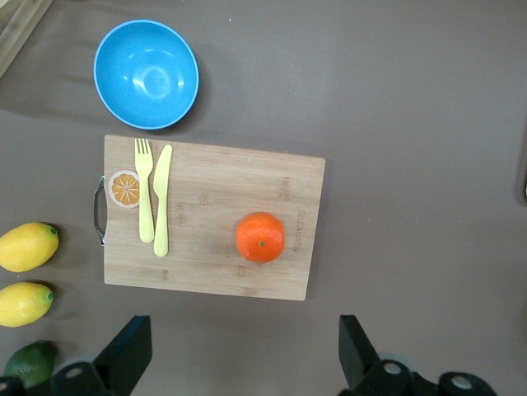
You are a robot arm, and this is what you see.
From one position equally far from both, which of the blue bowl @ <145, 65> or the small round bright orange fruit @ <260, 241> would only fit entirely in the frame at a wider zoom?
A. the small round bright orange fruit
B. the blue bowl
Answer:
B
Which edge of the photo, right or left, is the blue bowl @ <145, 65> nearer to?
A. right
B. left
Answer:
B
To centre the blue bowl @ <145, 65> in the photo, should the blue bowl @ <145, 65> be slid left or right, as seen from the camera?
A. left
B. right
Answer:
B
